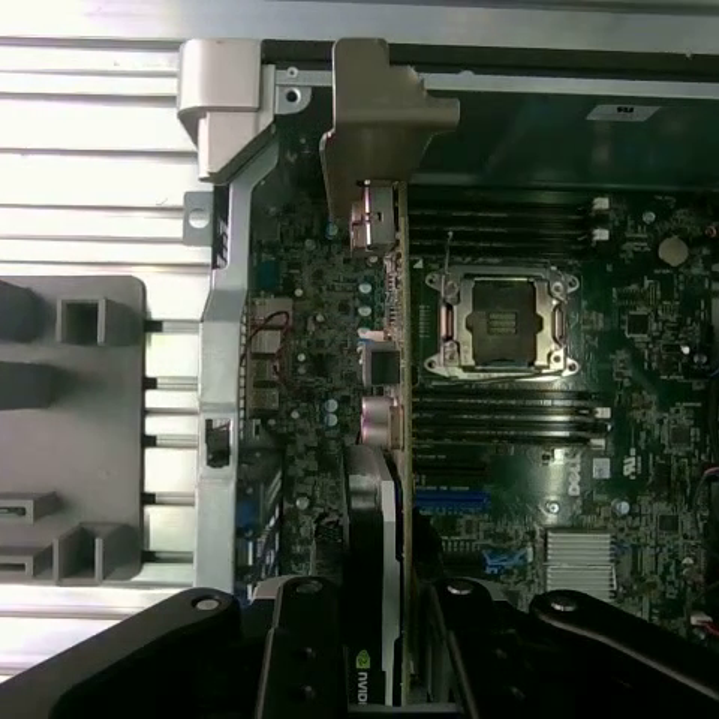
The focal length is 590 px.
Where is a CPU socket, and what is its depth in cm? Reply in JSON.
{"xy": [502, 321], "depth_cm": 38.9}
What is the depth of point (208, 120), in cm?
24.6
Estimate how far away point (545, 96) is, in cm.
25.3
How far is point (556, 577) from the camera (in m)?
0.383
